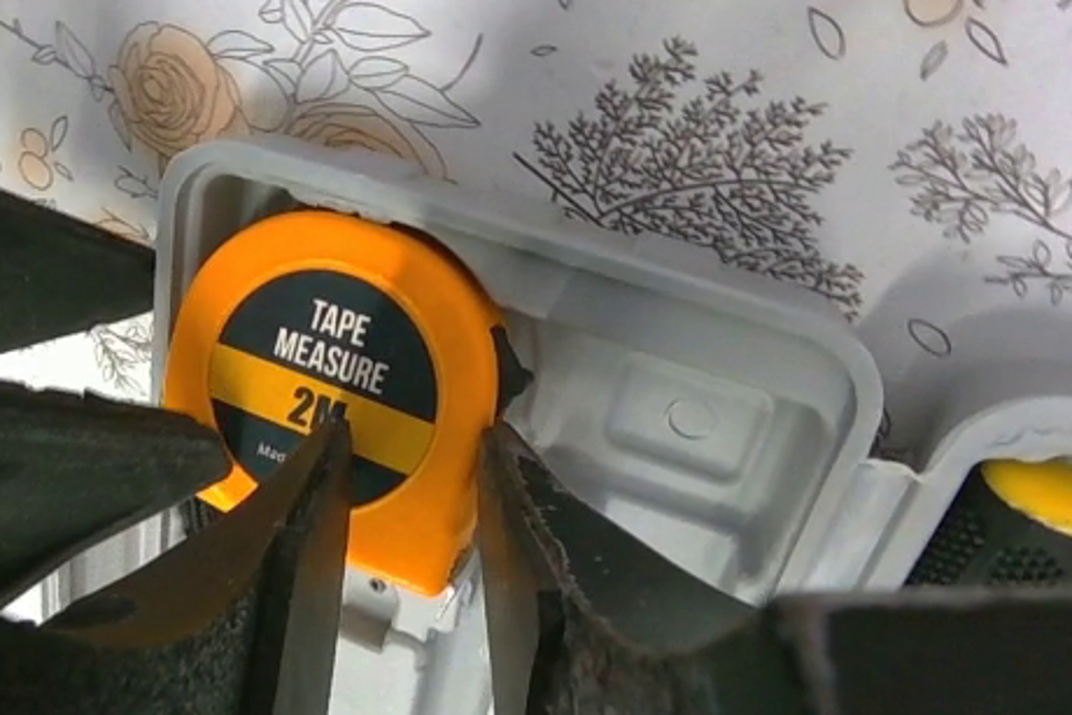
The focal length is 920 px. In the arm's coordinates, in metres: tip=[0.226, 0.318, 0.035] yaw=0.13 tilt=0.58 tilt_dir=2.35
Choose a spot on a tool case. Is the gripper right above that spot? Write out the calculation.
Tool case: pixel (702, 401)
Where the gripper would land: (414, 438)
Error right in the picture ≈ 0.043 m
Error up in the picture ≈ 0.002 m
Picture right, in the arm's axes = (cos(yaw), sin(yaw)) = (cos(0.13), sin(0.13)) = (0.992, 0.130)
Picture up, in the arm's axes = (-sin(yaw), cos(yaw)) = (-0.130, 0.992)
Move = error right · picture right + error up · picture up = 0.043 · (0.992, 0.130) + 0.002 · (-0.130, 0.992) = (0.042, 0.008) m
Target = tip + move = (0.226, 0.318) + (0.042, 0.008) = (0.268, 0.326) m
Length of the move = √(0.042² + 0.008²) = 0.043 m
Lined up (within 0.02 m)? 0.043 ≥ 0.02, so no
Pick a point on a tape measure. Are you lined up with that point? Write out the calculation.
Tape measure: pixel (320, 315)
Where the gripper would land: (414, 438)
Error right in the picture ≈ -0.018 m
Error up in the picture ≈ 0.019 m
Picture right, in the arm's axes = (cos(yaw), sin(yaw)) = (cos(0.13), sin(0.13)) = (0.992, 0.130)
Picture up, in the arm's axes = (-sin(yaw), cos(yaw)) = (-0.130, 0.992)
Move = error right · picture right + error up · picture up = -0.018 · (0.992, 0.130) + 0.019 · (-0.130, 0.992) = (-0.020, 0.017) m
Target = tip + move = (0.226, 0.318) + (-0.020, 0.017) = (0.206, 0.335) m
Length of the move = √((-0.020)² + 0.017²) = 0.026 m
Lined up (within 0.02 m)? 0.026 ≥ 0.02, so no
